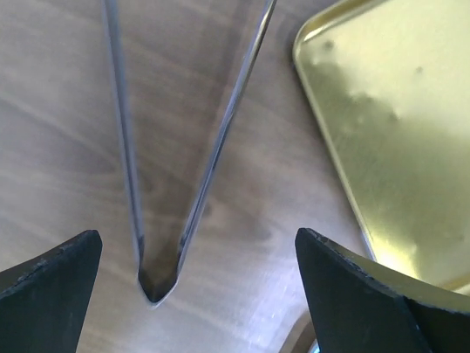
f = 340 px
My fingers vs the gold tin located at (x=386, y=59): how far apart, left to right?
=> 99 mm right.
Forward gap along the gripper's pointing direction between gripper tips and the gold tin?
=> 86 mm.
